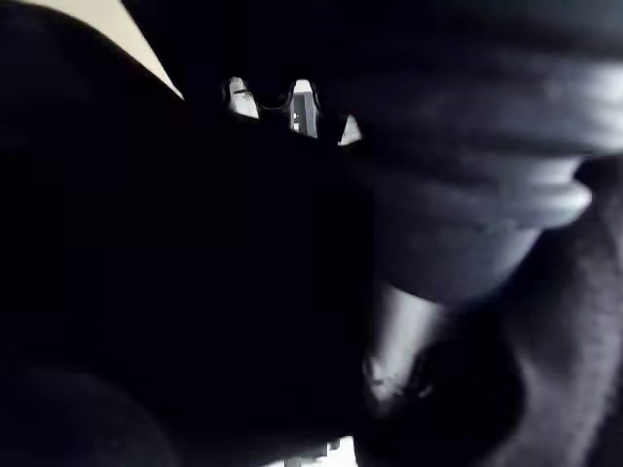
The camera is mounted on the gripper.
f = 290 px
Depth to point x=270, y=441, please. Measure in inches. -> roughly 3.9 in
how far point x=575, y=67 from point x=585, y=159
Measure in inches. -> roughly 1.5 in
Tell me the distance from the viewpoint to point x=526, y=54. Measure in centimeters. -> roughly 6.4 cm
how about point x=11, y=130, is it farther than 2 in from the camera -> yes
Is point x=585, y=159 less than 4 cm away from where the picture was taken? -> no
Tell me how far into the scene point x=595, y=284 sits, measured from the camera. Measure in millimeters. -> roughly 105 mm
